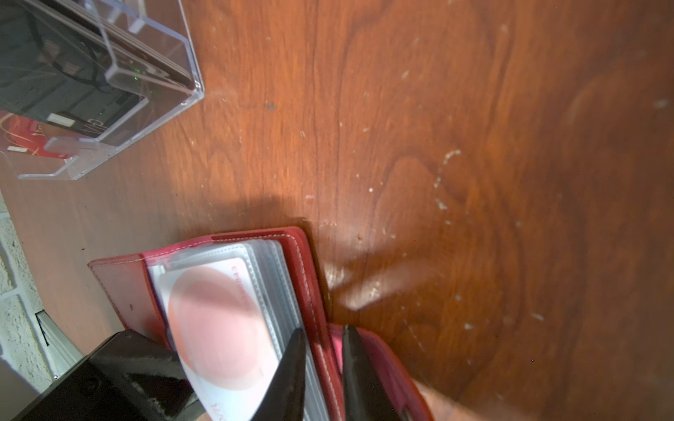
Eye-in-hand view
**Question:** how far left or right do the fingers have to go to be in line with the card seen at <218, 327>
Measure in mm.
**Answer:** The side offset from the fingertips to the card seen at <218, 327> works out to 43 mm to the left.

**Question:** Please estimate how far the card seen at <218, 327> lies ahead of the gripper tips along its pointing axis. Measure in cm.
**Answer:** For the fingertips to be even with the card seen at <218, 327>, the arm must advance 0.5 cm.

